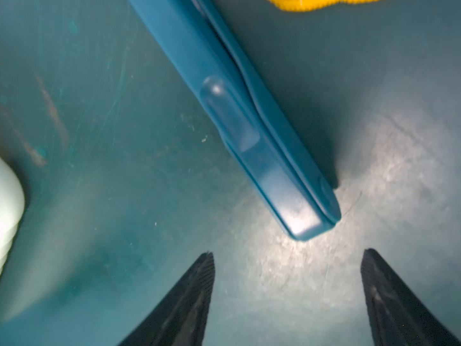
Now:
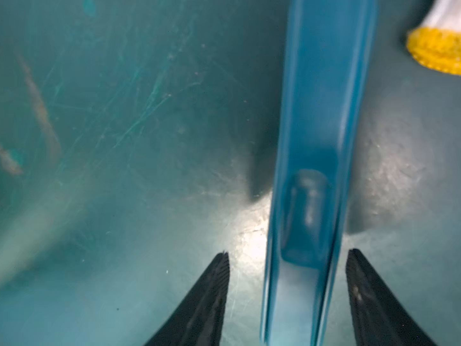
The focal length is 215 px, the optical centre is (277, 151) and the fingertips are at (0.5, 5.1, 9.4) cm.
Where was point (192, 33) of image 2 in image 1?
[138, 28]
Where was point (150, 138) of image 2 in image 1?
[125, 113]
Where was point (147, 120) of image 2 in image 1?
[121, 99]
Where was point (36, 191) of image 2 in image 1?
[56, 176]
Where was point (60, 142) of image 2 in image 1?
[67, 132]
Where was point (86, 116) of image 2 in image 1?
[82, 106]
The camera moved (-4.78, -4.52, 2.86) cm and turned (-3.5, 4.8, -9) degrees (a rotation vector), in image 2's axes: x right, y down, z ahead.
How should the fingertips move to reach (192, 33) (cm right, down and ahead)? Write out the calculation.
In image 1: (138, 28)
Lens distortion: small
Corrected for the turn = (138, 28) rotated by (3.5, -4.8, 9) degrees = (129, -22)
Shift in x = 129 - 192 = -63 px
Pixels from centre = 129 - 277 = -148 px
Depth = (focal length * move right - pixels from centre * move ahead) / shift = (215 * (-4.78) - (-148) * 2.86) / (-63) = (-1027.7 - (-423.28)) / (-63) = -604.42 / (-63) = 9.6 cm
Right of the camera: about -3.8 cm
Down from the camera: about -4.9 cm
From the fingertips = (right, down, depth) - fingertips = (-3.8, -4.9, 9.6) - (0.5, 5.1, 9.4) = (-4.3, -10.0, 0.2) cm
Between the fingers? no
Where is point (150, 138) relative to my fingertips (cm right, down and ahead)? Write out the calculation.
In image 1: (125, 113)
Lens distortion: small
Corrected for the turn = (125, 113) rotated by (3.5, -4.8, 9) degrees = (103, 69)
Shift in y = 69 - 138 = -69 px
Pixels from centre = 69 - 151 = -82 px
Depth = (focal length * move down - pixels from centre * move ahead) / shift = (215 * (-4.52) - (-82) * 2.86) / (-69) = (-971.8 - (-234.52)) / (-69) = -737.28 / (-69) = 10.7 cm
Right of the camera = (x - centre x) * depth / focal length = (150 - 277) * 10.7 / 215 = -6.3 cm
Down from the camera = (y - centre y) * depth / focal length = (138 - 151) * 10.7 / 215 = -0.6 cm
From the fingertips = (right, down, depth) - fingertips = (-6.3, -0.6, 10.7) - (0.5, 5.1, 9.4) = (-6.8, -5.7, 1.3) cm
Between the fingers? no
